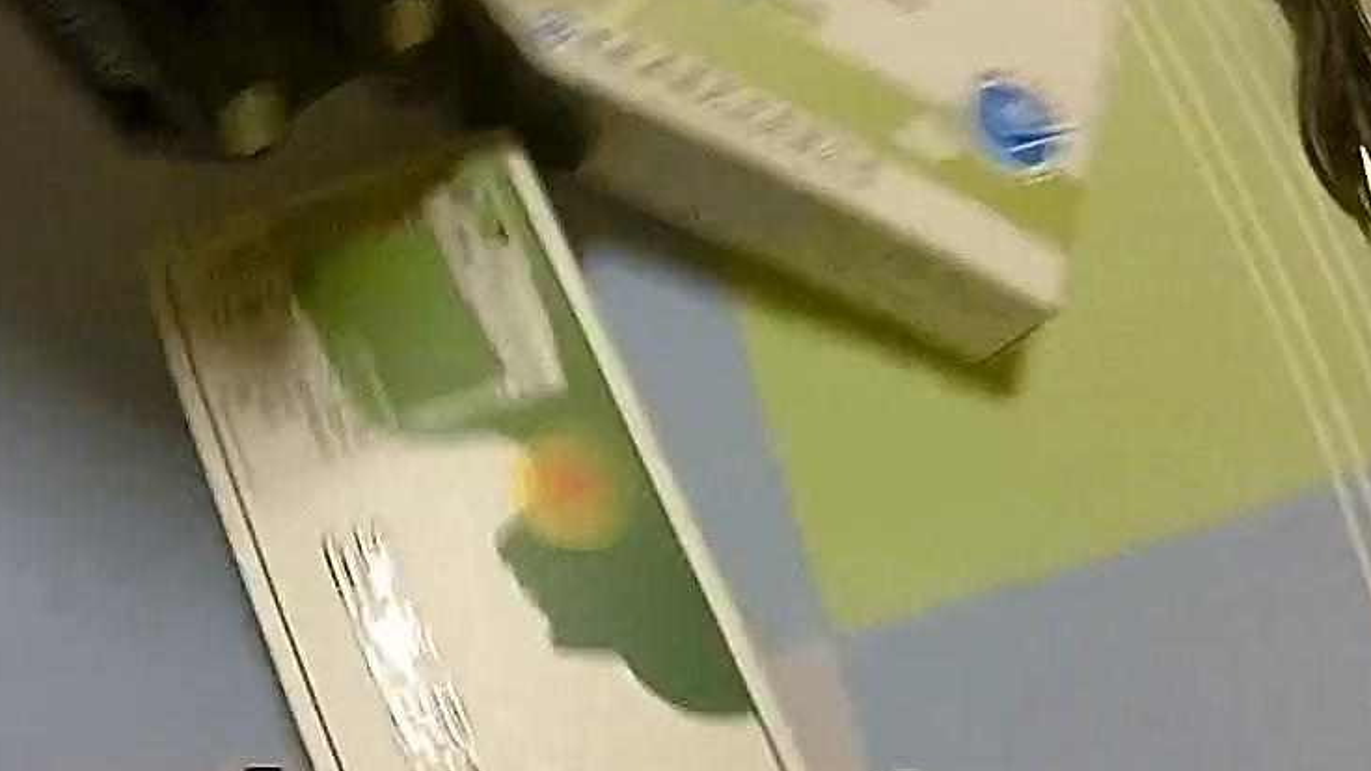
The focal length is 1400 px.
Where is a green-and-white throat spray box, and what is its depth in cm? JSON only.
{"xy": [488, 574], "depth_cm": 17.0}
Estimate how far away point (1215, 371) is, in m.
0.218
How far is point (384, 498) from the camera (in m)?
0.172
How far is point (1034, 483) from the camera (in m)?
0.208
